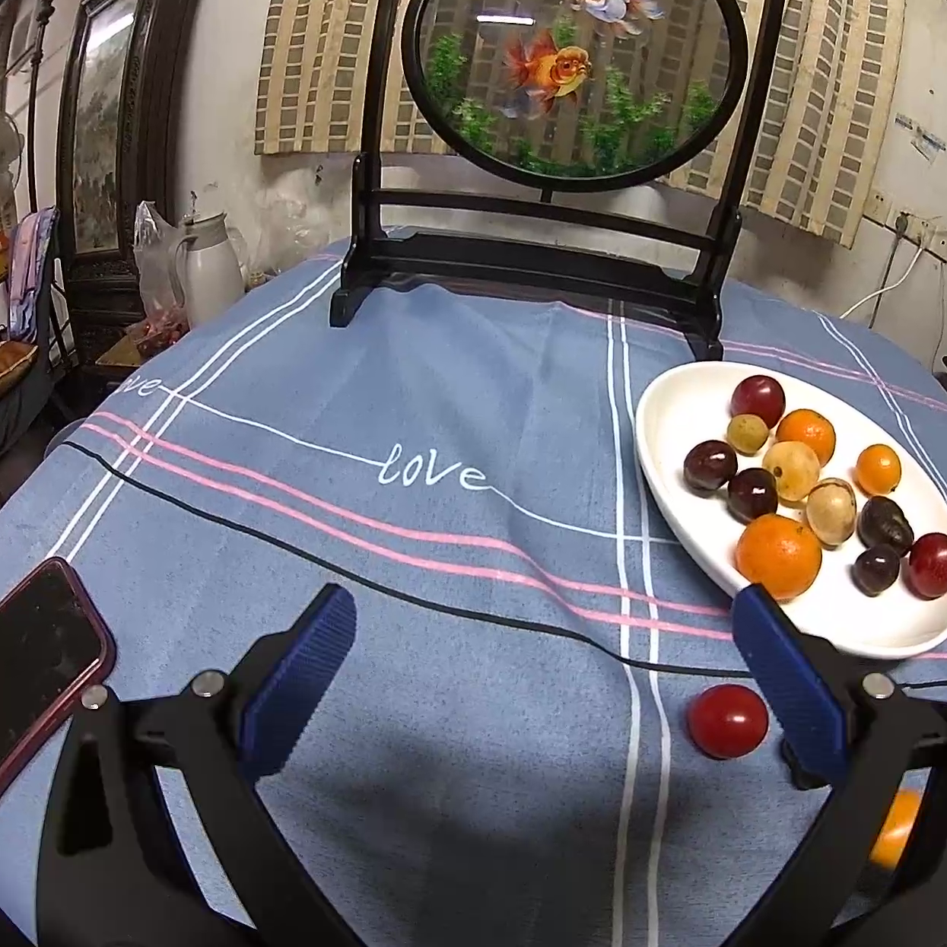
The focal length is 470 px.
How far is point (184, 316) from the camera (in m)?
0.707
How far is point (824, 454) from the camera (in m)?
0.276
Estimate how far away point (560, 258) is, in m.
0.418
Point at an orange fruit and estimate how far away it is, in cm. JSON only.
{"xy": [776, 548], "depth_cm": 19.4}
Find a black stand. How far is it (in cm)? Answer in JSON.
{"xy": [379, 260], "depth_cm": 41.6}
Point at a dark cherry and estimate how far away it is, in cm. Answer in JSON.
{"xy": [713, 459], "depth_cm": 24.5}
